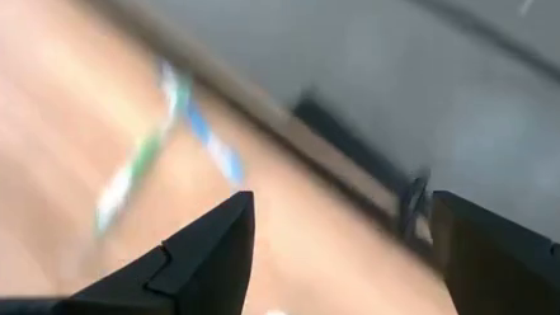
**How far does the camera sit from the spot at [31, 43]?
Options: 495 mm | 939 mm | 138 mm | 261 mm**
495 mm

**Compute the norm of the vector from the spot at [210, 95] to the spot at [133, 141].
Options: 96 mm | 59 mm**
96 mm

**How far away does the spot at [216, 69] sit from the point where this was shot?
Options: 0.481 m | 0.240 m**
0.481 m

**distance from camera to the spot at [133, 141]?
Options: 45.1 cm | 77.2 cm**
45.1 cm

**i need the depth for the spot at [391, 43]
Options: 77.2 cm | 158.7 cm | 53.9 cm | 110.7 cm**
158.7 cm

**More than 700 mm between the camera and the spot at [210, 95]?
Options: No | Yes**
No

